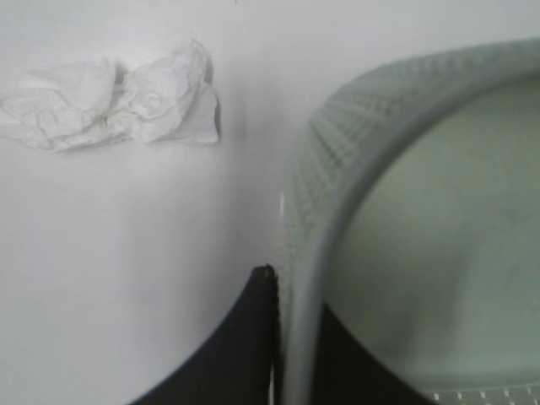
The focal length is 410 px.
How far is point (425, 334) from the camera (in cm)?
16.8
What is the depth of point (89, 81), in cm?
17.6
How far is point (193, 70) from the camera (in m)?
0.174
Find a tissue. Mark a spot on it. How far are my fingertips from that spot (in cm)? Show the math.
Where the fingertips would meet: pixel (280, 302), depth ≈ 12.0 cm
Tissue: pixel (64, 107), depth ≈ 17.5 cm
Ahead = object depth - fingertip depth = 17.5 - 12.0 = 5.5 cm
Right of the fingertips ≈ -8.9 cm
Down from the fingertips ≈ -6.7 cm
Straight-line distance = √(ahead² + right² + down²) = √(5.5² + (-8.9)² + (-6.7)²) = 12.4 cm
